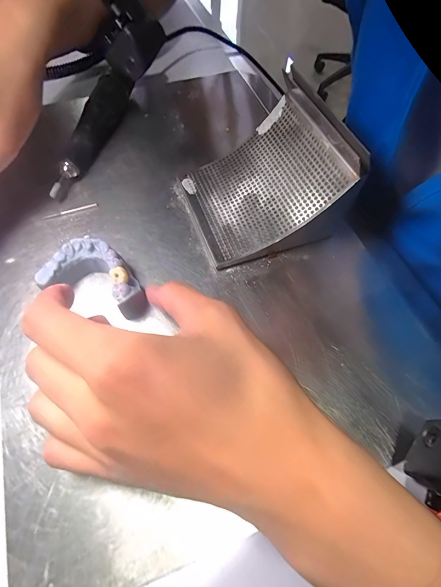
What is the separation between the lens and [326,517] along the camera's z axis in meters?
0.108

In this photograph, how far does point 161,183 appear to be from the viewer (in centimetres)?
26.7

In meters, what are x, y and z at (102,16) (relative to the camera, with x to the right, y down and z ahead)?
(-0.099, -0.232, 0.257)

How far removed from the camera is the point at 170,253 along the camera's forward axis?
231 millimetres

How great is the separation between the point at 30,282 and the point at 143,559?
0.592 feet

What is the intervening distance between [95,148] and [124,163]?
0.029 metres

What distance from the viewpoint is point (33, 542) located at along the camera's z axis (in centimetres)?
15.1

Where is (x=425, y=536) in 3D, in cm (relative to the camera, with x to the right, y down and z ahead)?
(6.9, 8.2, 10.4)

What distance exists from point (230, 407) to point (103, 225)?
0.185m

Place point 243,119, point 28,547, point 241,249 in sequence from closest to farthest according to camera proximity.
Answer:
point 28,547 < point 241,249 < point 243,119

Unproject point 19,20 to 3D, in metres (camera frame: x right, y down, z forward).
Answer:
(-0.124, -0.168, 0.190)

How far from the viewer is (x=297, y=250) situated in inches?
9.23

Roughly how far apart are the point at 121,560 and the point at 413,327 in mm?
236

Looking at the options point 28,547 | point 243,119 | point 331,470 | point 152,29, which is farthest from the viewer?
point 243,119

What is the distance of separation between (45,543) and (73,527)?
0.046ft

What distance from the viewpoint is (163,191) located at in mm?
261

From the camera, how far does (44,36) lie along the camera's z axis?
8.11 inches

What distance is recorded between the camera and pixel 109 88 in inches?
11.25

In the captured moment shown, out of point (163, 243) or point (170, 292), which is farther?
point (163, 243)

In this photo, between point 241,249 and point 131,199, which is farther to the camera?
point 131,199

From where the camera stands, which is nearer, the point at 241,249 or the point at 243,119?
the point at 241,249

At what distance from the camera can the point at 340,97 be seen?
1951 mm

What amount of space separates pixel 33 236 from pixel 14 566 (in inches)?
7.95
